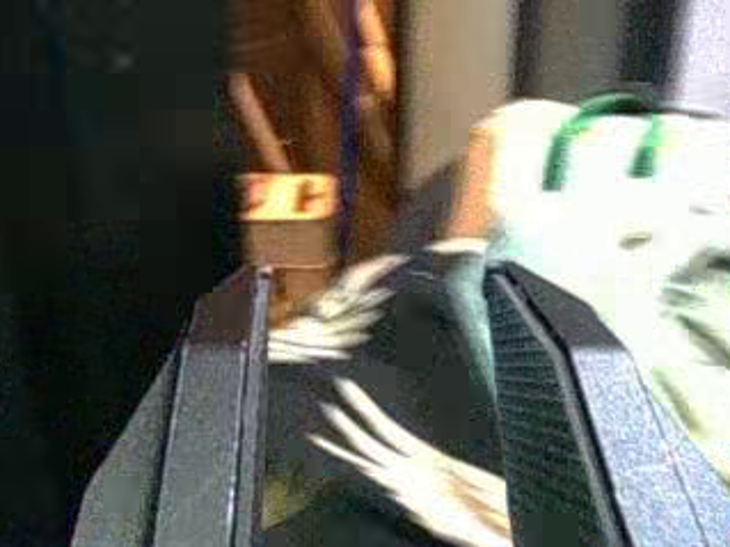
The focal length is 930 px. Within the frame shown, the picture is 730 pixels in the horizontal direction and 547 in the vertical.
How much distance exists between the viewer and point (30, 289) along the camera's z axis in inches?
15.64

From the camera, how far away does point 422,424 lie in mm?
312

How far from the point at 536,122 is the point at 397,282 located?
0.130 m

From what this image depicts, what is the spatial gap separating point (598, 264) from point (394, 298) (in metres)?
0.085

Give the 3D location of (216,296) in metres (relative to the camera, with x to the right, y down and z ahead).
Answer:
(-0.016, 0.002, 0.098)

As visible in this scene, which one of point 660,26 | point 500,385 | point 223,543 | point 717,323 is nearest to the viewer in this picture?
point 223,543

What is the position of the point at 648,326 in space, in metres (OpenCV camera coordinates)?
(0.083, 0.014, 0.282)

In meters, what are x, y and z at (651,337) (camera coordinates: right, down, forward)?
(0.083, 0.018, 0.280)

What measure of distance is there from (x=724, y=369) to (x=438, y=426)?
88 mm

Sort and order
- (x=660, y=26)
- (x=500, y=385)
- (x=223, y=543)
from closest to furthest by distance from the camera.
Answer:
(x=223, y=543) < (x=500, y=385) < (x=660, y=26)

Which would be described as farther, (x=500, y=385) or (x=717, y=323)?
(x=717, y=323)

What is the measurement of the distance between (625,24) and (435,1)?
19.8 cm

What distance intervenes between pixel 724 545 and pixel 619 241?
24.0 cm

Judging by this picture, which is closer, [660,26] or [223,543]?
[223,543]

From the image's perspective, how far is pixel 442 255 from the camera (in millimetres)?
377

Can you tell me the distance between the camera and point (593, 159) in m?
0.421

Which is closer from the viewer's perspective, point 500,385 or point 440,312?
point 500,385

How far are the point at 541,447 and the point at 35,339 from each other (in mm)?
355

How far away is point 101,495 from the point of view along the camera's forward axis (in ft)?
0.250

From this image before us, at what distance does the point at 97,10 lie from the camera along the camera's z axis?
368 mm

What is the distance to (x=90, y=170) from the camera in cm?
39.5

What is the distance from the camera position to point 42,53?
1.177 ft

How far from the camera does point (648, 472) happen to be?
7.9 centimetres
